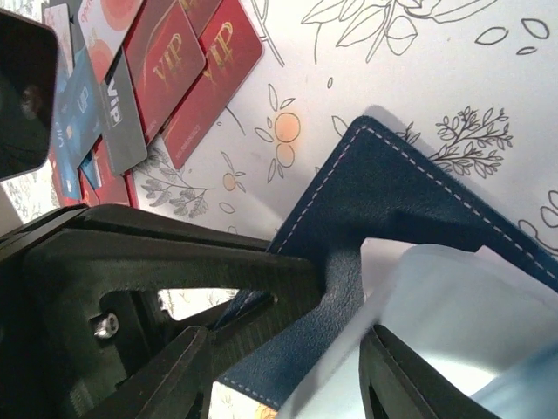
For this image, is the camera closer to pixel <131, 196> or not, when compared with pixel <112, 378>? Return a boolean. false
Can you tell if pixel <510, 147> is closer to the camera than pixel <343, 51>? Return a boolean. true
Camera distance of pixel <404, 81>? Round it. about 4 in
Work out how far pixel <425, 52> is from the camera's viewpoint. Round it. about 4 in
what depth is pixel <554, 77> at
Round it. about 3 in
